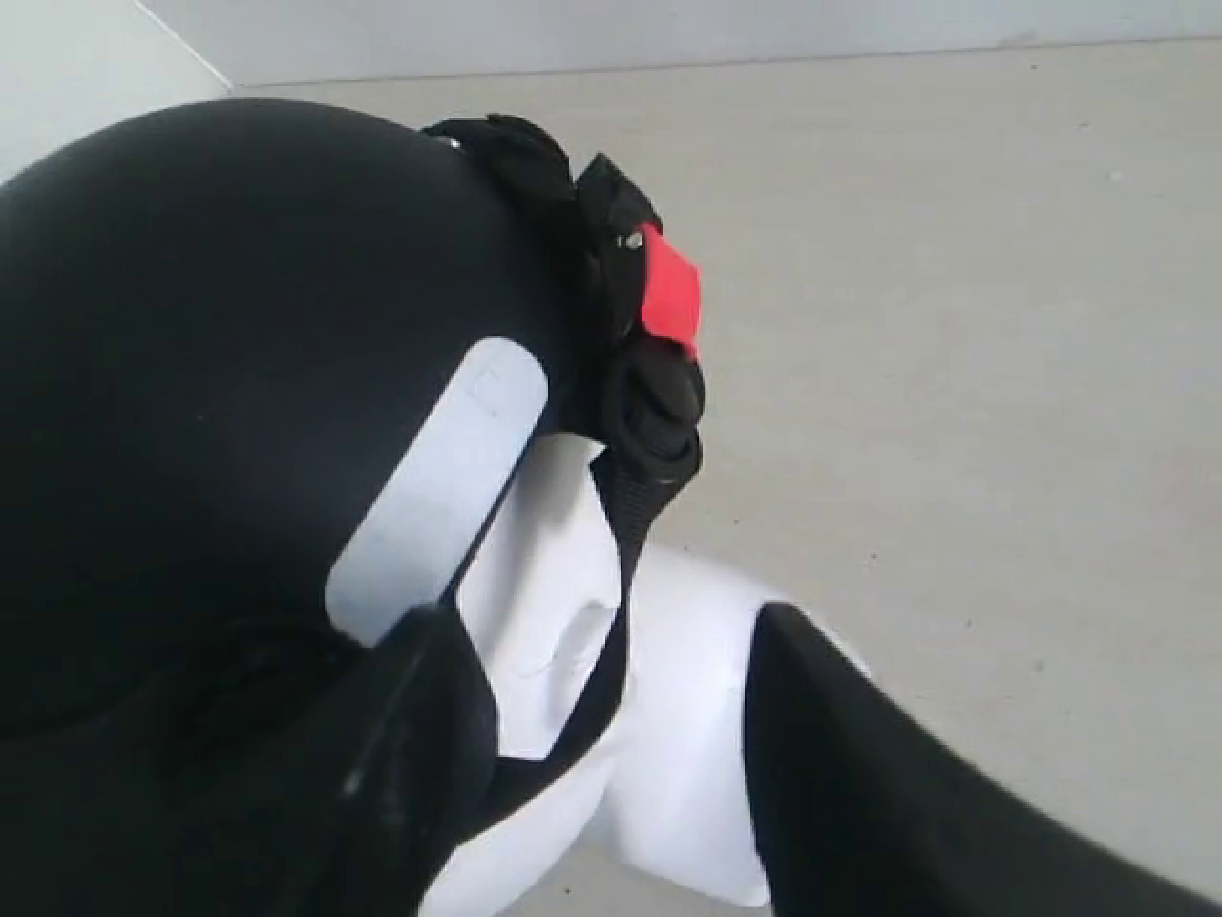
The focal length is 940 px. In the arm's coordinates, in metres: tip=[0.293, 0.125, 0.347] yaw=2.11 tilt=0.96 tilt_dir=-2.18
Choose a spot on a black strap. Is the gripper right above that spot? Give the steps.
Black strap: pixel (663, 444)
Where the gripper would land: (1024, 847)
Gap right in the picture ≈ -0.021 m
Gap up in the picture ≈ 0.064 m
Picture right, in the arm's axes = (cos(yaw), sin(yaw)) = (cos(2.11), sin(2.11)) = (-0.513, 0.858)
Picture up, in the arm's axes = (-sin(yaw), cos(yaw)) = (-0.858, -0.513)
Move = gap right × picture right + gap up × picture up = -0.021 × (-0.513, 0.858) + 0.064 × (-0.858, -0.513) = (-0.044, -0.051) m
Goal = tip + move = (0.293, 0.125) + (-0.044, -0.051) = (0.249, 0.074) m
Length of the move = √((-0.044)² + (-0.051)²) = 0.067 m
Lined up (within 0.02 m)? 0.067 ≥ 0.02, so no
